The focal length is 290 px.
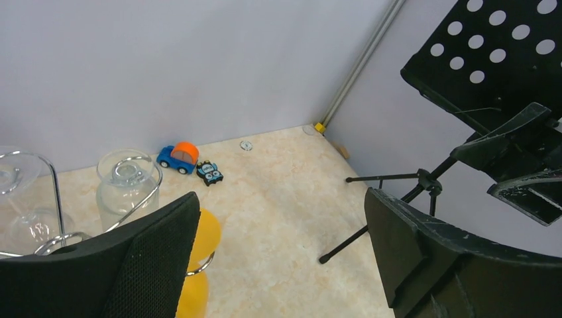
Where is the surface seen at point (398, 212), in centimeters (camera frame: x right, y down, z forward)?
(4.3, 2.0, 10.8)

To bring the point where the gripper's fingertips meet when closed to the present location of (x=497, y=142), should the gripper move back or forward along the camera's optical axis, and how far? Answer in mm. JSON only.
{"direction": "forward", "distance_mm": 202}

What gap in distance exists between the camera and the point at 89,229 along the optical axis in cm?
57.3

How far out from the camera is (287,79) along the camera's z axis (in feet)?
2.815

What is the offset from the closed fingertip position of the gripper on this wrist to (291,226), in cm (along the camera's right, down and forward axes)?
(1.5, 16.1, 61.9)

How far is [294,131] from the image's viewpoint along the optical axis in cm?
106.3

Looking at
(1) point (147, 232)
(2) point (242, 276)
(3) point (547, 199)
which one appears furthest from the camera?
(2) point (242, 276)

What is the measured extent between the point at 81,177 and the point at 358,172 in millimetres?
874

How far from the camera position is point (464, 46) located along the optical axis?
506mm

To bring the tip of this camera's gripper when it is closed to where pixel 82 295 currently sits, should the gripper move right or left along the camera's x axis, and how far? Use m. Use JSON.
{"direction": "left", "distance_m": 0.045}

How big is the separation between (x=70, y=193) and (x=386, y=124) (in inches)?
35.64

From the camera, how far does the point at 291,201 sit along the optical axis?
0.828 meters

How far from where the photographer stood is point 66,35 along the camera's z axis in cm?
45.4

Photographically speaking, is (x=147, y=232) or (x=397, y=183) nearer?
(x=147, y=232)

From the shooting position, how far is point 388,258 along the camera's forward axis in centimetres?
11.6

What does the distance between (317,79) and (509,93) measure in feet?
1.825

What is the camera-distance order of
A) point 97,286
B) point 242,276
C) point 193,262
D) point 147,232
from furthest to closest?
point 242,276, point 193,262, point 147,232, point 97,286

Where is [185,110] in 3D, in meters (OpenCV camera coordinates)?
(-0.249, -0.122, 0.714)

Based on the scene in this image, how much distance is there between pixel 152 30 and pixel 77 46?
0.407 feet

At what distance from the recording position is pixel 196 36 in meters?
0.586

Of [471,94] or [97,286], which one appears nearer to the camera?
[97,286]

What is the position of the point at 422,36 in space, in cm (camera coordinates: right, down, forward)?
(39.9, -35.9, 82.9)

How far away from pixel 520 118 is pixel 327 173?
650mm

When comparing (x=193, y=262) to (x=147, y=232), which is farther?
(x=193, y=262)

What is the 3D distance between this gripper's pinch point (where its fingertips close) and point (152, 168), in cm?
23.3

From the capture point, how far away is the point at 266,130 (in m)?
0.993

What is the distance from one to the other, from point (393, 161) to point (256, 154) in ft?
1.538
